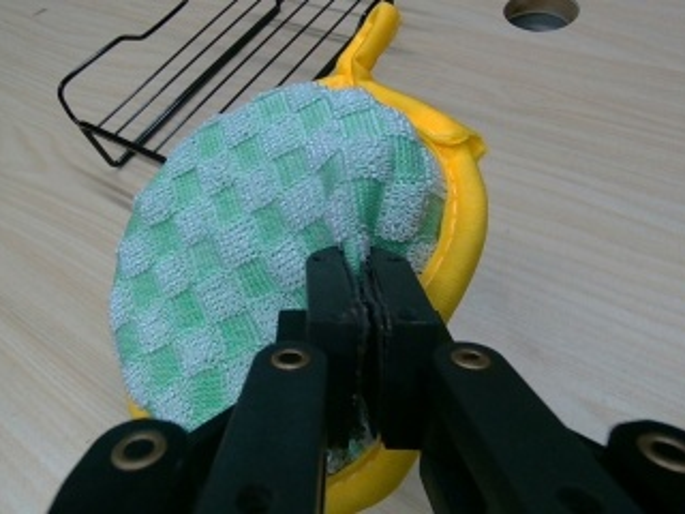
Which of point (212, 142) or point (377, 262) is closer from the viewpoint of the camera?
point (377, 262)

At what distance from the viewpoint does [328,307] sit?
0.264 feet

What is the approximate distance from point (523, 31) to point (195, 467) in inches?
14.16

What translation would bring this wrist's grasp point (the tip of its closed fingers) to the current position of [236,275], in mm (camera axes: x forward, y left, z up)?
(10, 30, 2)

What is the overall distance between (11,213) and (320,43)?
0.827ft

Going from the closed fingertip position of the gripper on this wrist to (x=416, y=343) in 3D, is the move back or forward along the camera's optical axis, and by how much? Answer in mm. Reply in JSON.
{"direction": "back", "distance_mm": 37}

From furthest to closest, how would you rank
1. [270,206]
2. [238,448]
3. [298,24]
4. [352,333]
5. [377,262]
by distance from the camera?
1. [298,24]
2. [270,206]
3. [377,262]
4. [352,333]
5. [238,448]

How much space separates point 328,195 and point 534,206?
17.7cm

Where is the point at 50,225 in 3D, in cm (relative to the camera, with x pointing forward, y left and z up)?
(29.2, 19.2, 2.0)

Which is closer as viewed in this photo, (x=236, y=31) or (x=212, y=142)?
(x=212, y=142)

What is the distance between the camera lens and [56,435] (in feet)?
0.72

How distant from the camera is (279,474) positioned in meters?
0.05

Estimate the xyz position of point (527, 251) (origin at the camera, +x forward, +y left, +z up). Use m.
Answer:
(0.242, -0.093, 0.003)

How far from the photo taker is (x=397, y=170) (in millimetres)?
112

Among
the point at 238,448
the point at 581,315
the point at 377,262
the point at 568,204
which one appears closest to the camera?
the point at 238,448

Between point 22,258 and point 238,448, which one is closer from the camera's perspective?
point 238,448

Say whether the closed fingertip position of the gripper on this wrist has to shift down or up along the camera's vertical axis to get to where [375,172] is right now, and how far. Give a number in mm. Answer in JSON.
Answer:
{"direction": "up", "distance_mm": 26}

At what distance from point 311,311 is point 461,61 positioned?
29.7cm

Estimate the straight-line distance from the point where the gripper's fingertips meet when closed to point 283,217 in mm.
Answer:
25

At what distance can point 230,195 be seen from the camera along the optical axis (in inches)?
5.25

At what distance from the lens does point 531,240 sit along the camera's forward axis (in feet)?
0.80

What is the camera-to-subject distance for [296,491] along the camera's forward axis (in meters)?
0.05

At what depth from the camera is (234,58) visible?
1.180ft

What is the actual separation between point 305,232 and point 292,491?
0.245 ft

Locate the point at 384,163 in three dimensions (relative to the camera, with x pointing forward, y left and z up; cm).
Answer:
(11.0, -1.0, 2.2)

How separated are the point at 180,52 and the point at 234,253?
0.32 meters

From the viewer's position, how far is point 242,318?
0.12m
